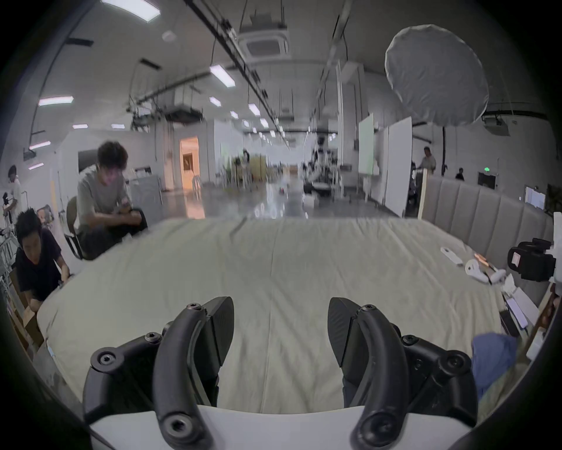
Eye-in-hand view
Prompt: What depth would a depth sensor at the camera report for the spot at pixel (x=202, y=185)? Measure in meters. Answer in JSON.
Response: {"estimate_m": 6.37}

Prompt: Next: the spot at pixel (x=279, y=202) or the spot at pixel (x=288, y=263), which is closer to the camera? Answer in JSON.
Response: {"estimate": "spot at pixel (x=288, y=263)"}

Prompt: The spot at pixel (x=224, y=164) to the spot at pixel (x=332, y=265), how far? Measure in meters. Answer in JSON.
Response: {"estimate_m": 7.09}

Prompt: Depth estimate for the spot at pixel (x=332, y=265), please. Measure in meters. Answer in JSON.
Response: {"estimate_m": 0.54}

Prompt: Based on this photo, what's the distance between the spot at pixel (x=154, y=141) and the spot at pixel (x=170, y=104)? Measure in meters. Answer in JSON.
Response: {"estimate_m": 1.72}

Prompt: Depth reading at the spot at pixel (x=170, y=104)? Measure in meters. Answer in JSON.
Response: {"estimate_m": 4.51}

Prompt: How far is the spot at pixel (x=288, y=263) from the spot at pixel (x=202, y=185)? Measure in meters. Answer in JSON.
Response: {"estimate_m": 6.95}

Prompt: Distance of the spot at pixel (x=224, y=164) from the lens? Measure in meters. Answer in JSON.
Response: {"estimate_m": 6.55}

